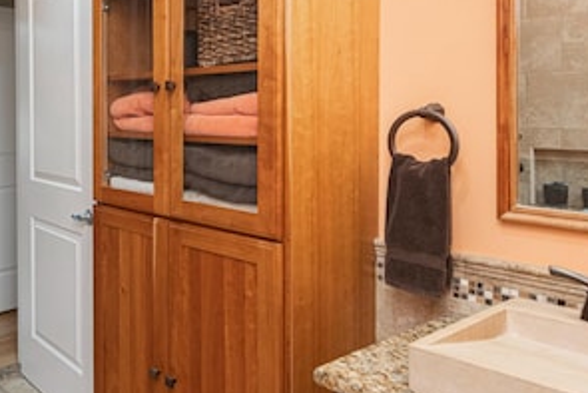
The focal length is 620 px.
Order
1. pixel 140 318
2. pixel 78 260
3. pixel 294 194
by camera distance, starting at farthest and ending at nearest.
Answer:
pixel 78 260 → pixel 140 318 → pixel 294 194

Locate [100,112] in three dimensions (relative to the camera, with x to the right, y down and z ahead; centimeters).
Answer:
(-66, -29, 204)

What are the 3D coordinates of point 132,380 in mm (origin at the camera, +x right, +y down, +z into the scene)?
(-509, 574, 1923)

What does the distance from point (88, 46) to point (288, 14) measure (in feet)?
3.83

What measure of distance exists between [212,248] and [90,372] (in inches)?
46.2

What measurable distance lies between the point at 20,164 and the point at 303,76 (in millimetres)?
1880

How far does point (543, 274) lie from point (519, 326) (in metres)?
0.14

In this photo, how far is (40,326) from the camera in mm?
2771

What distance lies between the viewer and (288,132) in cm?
146

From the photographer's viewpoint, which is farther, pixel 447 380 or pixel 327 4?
pixel 327 4

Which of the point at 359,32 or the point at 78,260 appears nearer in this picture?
the point at 359,32

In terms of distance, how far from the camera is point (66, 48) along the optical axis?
2.40 metres

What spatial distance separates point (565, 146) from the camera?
151 cm

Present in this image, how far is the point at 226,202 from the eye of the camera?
1630 millimetres

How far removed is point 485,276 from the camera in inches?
63.0

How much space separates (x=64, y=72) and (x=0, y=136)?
5.22 feet

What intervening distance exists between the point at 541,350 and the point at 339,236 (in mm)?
487

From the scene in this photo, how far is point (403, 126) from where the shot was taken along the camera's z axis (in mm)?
1720

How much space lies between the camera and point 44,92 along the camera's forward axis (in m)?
2.56

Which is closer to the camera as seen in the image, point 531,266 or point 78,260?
point 531,266

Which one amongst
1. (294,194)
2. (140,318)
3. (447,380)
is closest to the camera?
(447,380)

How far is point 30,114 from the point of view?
2683 millimetres

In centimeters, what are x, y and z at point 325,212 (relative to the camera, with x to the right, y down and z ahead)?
(7, 4, 159)
